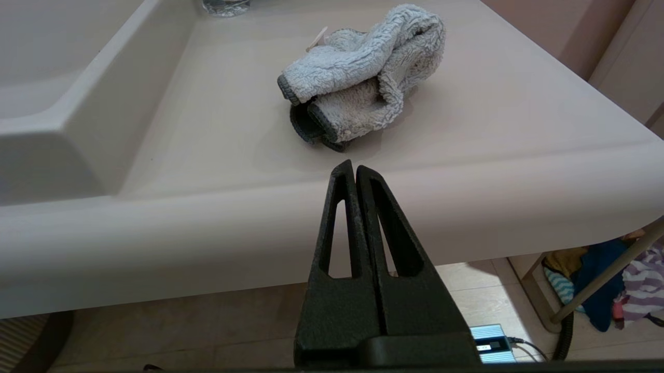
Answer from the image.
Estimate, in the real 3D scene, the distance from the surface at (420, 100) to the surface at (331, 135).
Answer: 10.2 centimetres
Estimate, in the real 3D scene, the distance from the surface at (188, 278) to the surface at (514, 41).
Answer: 37.8 centimetres
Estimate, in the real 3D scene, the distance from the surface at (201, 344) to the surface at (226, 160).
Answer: 85.8 centimetres
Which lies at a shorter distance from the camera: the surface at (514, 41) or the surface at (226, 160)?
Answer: The surface at (226, 160)
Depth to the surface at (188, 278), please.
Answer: 22.5 centimetres
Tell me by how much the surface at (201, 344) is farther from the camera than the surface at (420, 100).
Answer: 63.3 centimetres
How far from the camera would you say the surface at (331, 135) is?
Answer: 22.4 centimetres
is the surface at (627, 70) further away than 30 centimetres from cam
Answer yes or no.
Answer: Yes
